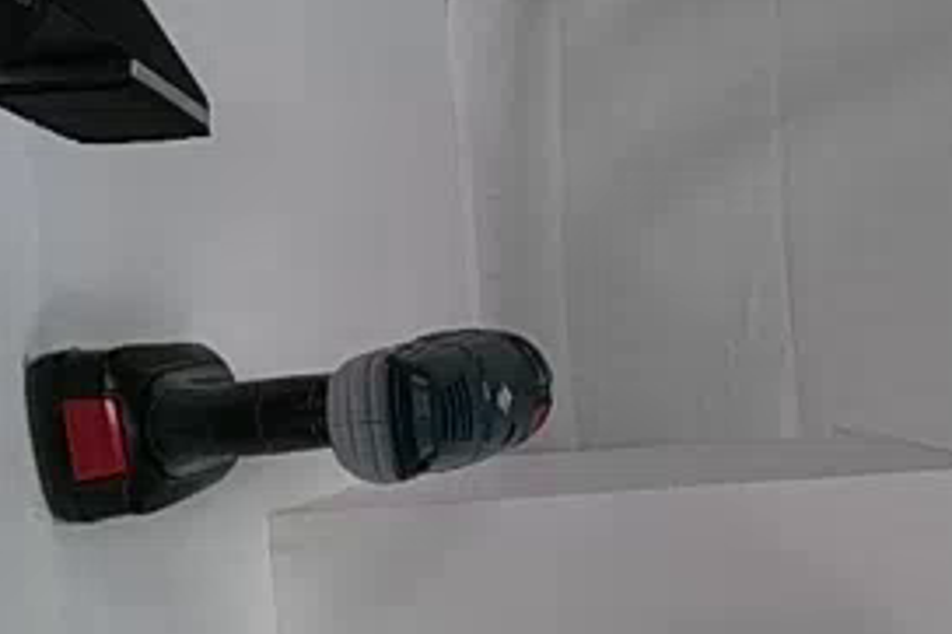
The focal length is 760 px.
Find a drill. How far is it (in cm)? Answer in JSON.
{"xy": [152, 418], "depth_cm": 27.4}
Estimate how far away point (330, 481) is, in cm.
51.3
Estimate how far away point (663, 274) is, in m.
0.963
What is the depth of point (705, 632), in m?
0.399
